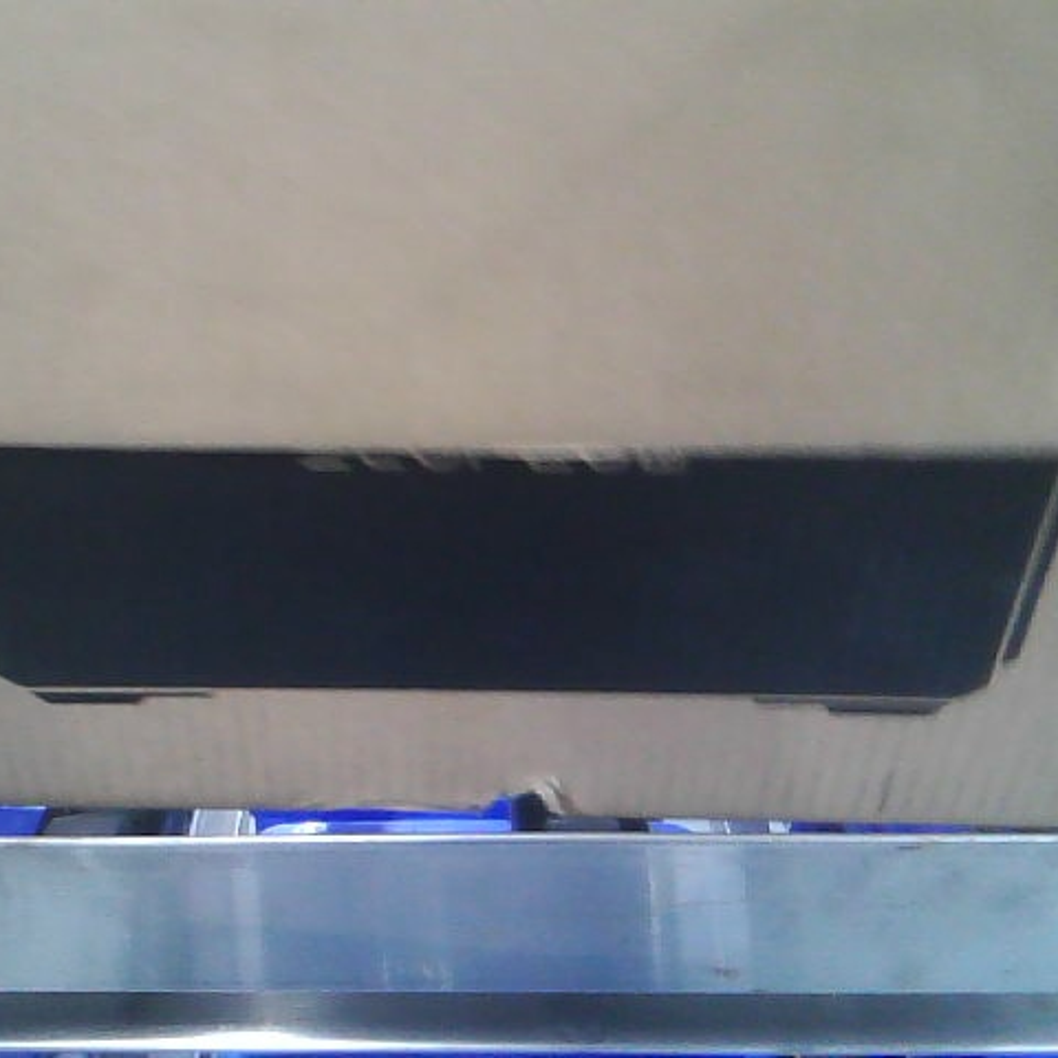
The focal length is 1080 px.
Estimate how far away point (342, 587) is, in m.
0.255
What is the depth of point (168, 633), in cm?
26.2
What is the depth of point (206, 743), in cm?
28.0
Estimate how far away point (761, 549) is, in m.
0.248
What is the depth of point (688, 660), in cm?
26.3
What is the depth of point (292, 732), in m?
0.278
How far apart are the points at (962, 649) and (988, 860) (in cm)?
7.2
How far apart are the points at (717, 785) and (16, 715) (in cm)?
18.3
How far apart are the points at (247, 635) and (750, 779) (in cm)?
13.6
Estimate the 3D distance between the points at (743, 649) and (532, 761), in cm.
6.1
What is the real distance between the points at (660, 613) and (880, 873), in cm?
10.6
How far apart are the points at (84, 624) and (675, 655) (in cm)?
14.3
